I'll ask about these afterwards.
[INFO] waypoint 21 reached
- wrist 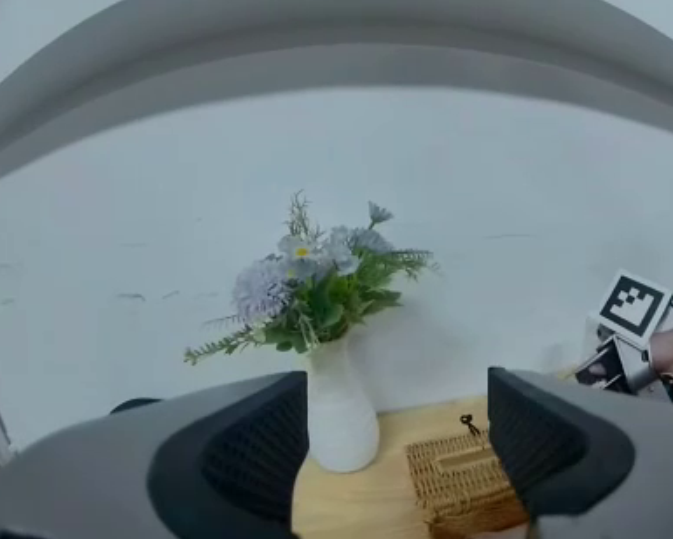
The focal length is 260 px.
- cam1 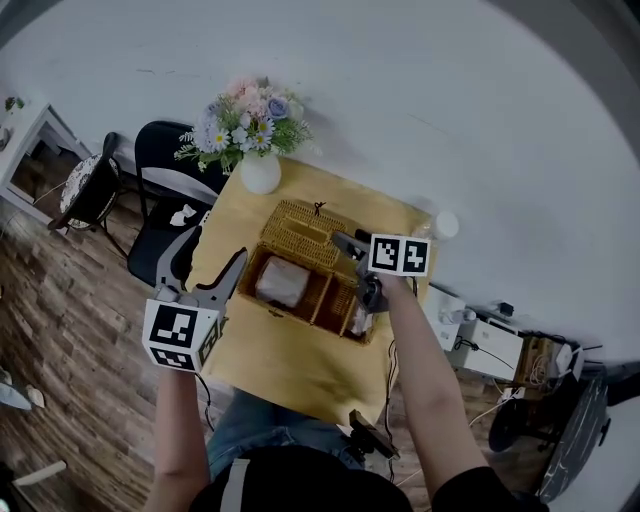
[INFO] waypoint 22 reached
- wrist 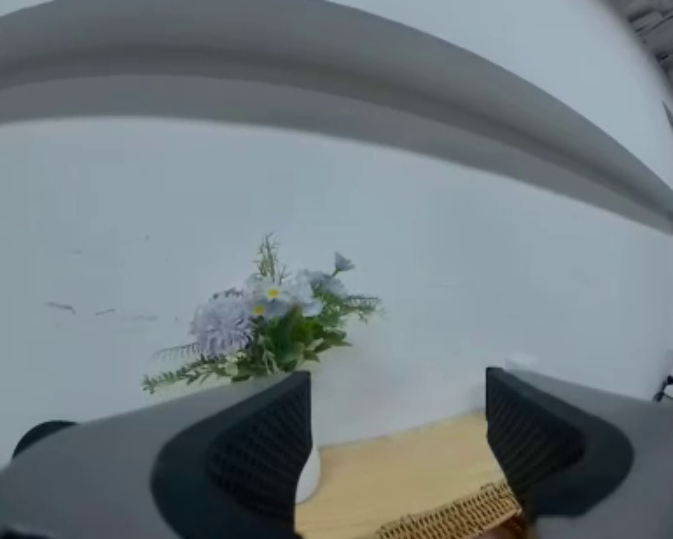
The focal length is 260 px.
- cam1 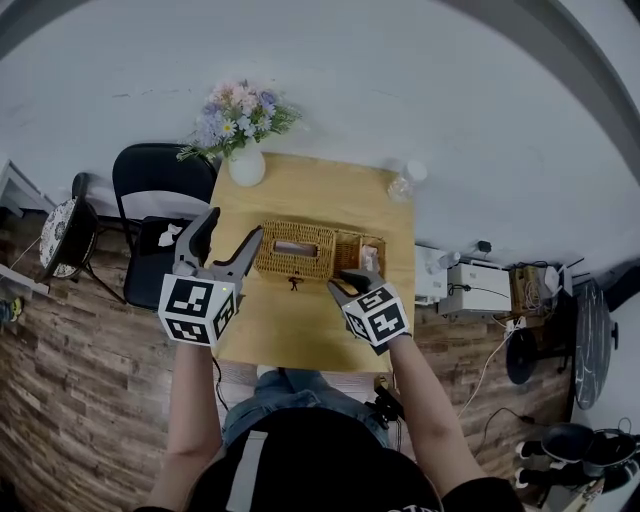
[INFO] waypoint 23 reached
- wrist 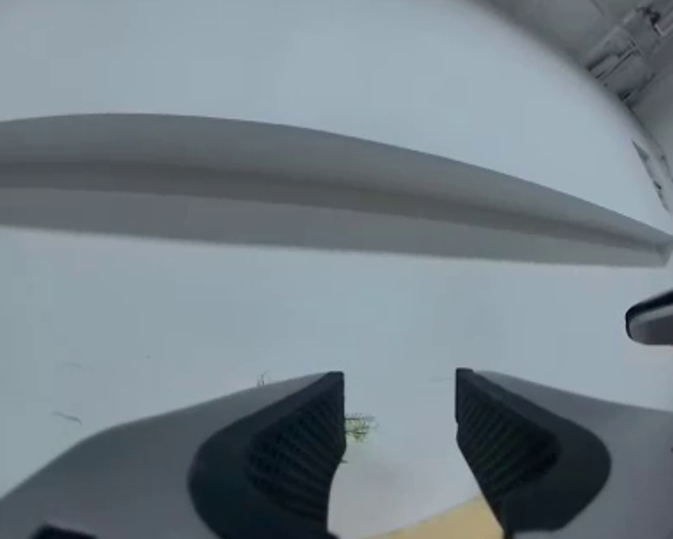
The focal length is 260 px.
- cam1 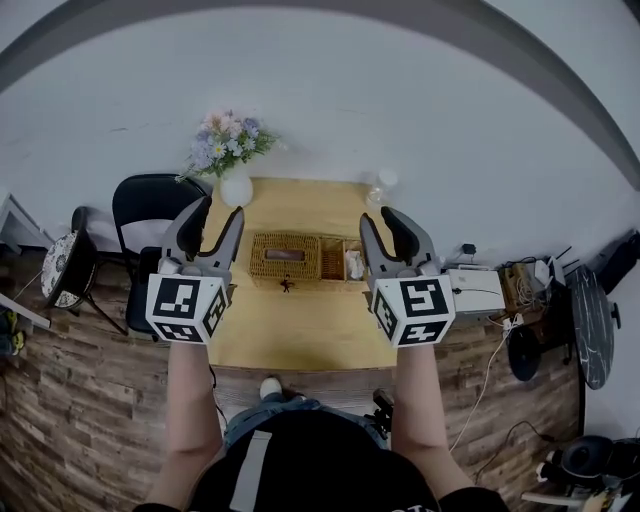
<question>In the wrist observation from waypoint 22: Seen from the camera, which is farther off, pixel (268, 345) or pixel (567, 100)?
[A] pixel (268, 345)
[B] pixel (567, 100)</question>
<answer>B</answer>
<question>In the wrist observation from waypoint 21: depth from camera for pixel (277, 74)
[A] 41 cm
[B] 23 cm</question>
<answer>A</answer>
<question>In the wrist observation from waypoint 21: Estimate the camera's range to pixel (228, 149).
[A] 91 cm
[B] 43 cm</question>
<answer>B</answer>
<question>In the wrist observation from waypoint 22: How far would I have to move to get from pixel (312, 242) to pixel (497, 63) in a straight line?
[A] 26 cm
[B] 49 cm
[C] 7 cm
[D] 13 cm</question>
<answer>B</answer>
